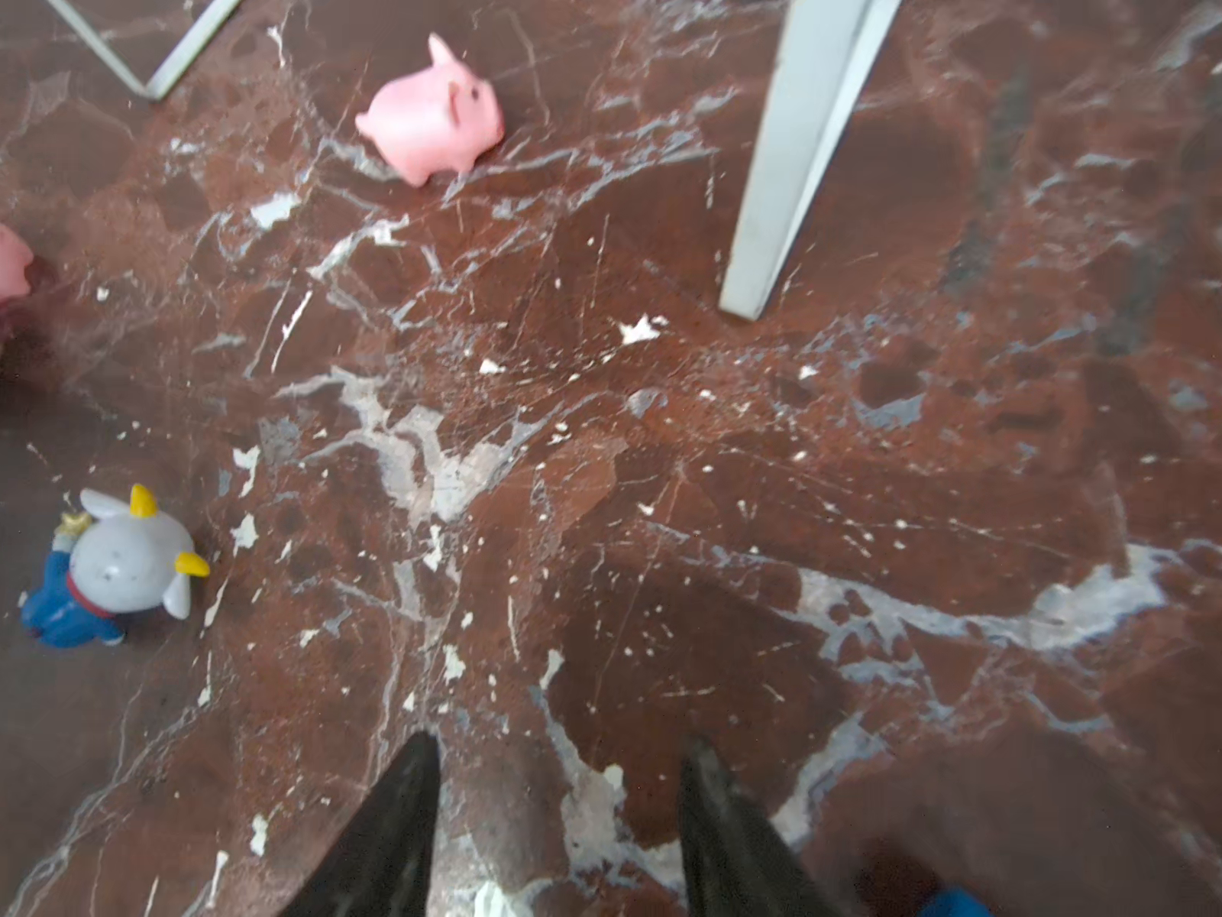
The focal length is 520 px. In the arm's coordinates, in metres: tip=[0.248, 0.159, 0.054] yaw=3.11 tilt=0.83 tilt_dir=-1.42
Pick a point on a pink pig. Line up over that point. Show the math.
Pink pig: at (434, 119)
Going straight down, the gripper lands at: (577, 726)
Error right in the picture ≈ -0.043 m
Error up in the picture ≈ 0.181 m
Picture right, in the arm's axes = (cos(yaw), sin(yaw)) = (cos(3.11), sin(3.11)) = (-1.000, 0.032)
Picture up, in the arm's axes = (-sin(yaw), cos(yaw)) = (-0.032, -1.000)
Move = error right × picture right + error up × picture up = -0.043 × (-1.000, 0.032) + 0.181 × (-0.032, -1.000) = (0.037, -0.182) m
New position = tip + move = (0.248, 0.159) + (0.037, -0.182) = (0.285, -0.023) m
Length of the move = √(0.037² + (-0.182)²) = 0.186 m
Lined up to begin with (within 0.02 m)? 0.186 ≥ 0.02, so no
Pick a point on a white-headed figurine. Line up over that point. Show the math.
White-headed figurine: at (124, 562)
Going straight down, the gripper lands at: (577, 726)
Error right in the picture ≈ -0.128 m
Error up in the picture ≈ 0.041 m
Picture right, in the arm's axes = (cos(yaw), sin(yaw)) = (cos(3.11), sin(3.11)) = (-1.000, 0.032)
Picture up, in the arm's axes = (-sin(yaw), cos(yaw)) = (-0.032, -1.000)
Move = error right × picture right + error up × picture up = -0.128 × (-1.000, 0.032) + 0.041 × (-0.032, -1.000) = (0.127, -0.045) m
New position = tip + move = (0.248, 0.159) + (0.127, -0.045) = (0.375, 0.114) m
Length of the move = √(0.127² + (-0.045)²) = 0.135 m
Lined up to begin with (within 0.02 m)? 0.135 ≥ 0.02, so no
